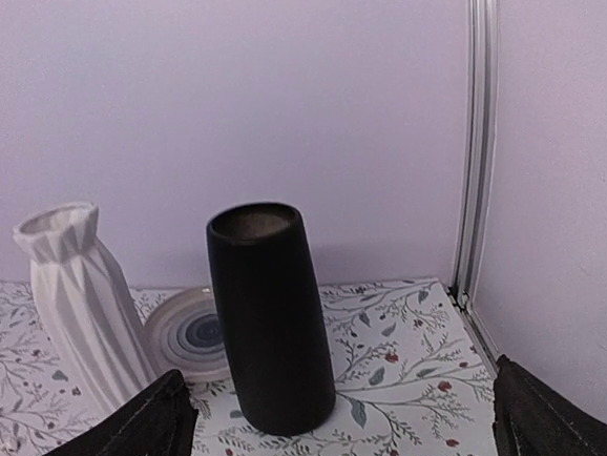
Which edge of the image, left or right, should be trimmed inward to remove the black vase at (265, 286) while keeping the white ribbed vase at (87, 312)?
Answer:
right
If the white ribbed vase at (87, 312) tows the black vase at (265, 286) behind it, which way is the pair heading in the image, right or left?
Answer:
left
